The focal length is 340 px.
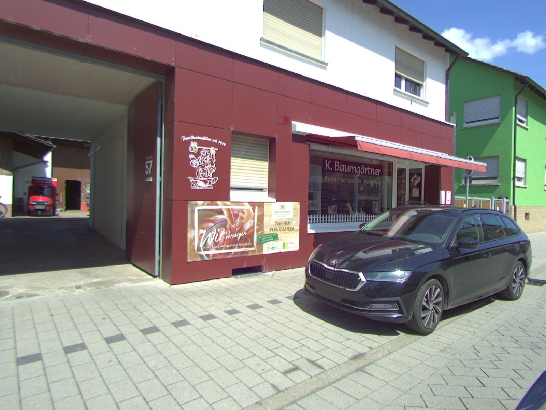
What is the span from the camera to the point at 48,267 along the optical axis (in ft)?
22.3

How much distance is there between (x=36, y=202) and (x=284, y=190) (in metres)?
15.8

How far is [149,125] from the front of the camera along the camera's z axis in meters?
6.50

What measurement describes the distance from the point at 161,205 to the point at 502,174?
642 inches

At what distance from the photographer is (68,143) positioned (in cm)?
2331

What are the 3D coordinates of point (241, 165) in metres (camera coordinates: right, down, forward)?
(-0.63, -0.75, 6.70)

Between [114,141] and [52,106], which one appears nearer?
[52,106]

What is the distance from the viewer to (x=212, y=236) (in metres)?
6.06

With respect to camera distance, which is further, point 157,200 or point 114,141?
point 114,141

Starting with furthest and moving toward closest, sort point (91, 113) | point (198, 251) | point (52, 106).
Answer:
point (91, 113) > point (52, 106) > point (198, 251)

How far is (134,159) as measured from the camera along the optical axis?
23.6 feet

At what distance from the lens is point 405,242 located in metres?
4.24

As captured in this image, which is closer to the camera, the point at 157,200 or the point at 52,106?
the point at 157,200

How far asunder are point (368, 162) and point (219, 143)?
4.46 m

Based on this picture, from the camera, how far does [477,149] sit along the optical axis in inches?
662

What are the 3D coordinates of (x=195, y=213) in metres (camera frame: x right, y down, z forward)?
(-1.33, 0.14, 5.84)

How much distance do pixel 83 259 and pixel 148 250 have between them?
7.04 feet

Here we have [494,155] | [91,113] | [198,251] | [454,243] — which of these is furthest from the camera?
[494,155]

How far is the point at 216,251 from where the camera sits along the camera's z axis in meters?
6.09

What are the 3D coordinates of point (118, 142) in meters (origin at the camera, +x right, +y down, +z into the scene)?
(-4.27, -1.65, 9.53)

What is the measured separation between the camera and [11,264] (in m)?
6.89

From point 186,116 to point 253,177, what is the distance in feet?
5.98

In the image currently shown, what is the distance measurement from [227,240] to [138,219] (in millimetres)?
2068
